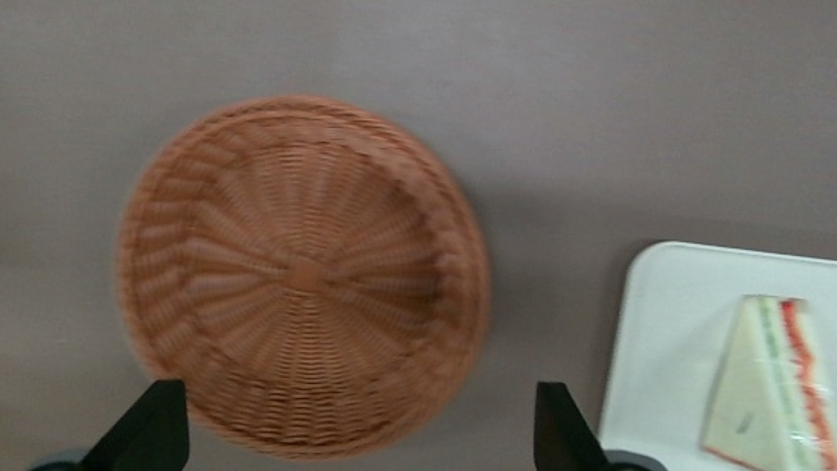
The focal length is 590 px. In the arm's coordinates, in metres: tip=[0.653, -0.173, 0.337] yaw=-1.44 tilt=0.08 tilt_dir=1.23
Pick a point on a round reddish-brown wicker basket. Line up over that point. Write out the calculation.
Round reddish-brown wicker basket: pixel (302, 258)
Where the gripper would land: (421, 215)
Gap right in the picture ~ -0.099 m
Gap up in the picture ~ -0.036 m
Picture right, in the arm's axes = (cos(yaw), sin(yaw)) = (cos(-1.44), sin(-1.44)) = (0.130, -0.991)
Picture up, in the arm's axes = (-sin(yaw), cos(yaw)) = (0.991, 0.130)
Move = gap right * picture right + gap up * picture up = -0.099 * (0.130, -0.991) + (-0.036) * (0.991, 0.130) = (-0.049, 0.093) m
Goal = tip + move = (0.653, -0.173) + (-0.049, 0.093) = (0.604, -0.080) m
Length of the move = sqrt((-0.049)**2 + 0.093**2) = 0.105 m
Lined up before the move (within 0.02 m)? 0.105 >= 0.02, so no
